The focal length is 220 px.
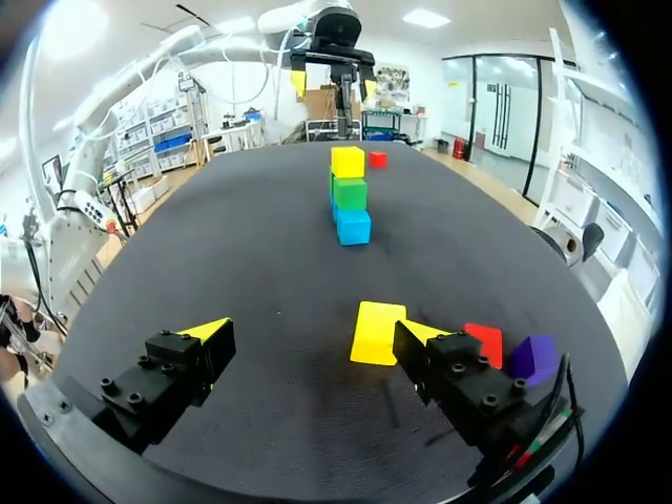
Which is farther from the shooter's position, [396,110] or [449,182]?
[396,110]

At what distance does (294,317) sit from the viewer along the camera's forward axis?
0.531 ft

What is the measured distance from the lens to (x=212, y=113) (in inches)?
134.73

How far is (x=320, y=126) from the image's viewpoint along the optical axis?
11.329 feet

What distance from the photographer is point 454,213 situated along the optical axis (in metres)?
0.290

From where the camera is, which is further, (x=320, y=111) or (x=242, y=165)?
(x=320, y=111)

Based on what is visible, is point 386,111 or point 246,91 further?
point 386,111

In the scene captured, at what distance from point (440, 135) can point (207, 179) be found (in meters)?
5.412

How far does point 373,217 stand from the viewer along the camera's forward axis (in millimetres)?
281

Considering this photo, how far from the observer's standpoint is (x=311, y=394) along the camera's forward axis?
113 millimetres

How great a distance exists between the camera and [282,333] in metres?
0.150

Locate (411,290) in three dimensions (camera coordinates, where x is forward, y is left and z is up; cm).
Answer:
(17.9, -7.7, -4.0)

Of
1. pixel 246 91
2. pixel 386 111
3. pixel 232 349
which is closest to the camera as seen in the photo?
pixel 232 349

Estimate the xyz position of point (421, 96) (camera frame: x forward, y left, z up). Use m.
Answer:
(3.686, -2.178, 3.235)

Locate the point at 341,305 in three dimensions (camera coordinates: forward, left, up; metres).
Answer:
(0.171, -0.016, -0.048)

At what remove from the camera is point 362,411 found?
0.102 m

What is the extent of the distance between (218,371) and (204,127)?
15.624 ft

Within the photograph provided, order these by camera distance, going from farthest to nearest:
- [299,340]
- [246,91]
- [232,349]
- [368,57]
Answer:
1. [246,91]
2. [368,57]
3. [299,340]
4. [232,349]

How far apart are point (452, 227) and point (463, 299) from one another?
5.08 inches

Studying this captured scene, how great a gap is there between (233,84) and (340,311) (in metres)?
4.614

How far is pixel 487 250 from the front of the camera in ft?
0.708

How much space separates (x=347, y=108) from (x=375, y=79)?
237.6 centimetres

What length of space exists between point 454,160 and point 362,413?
15.028ft
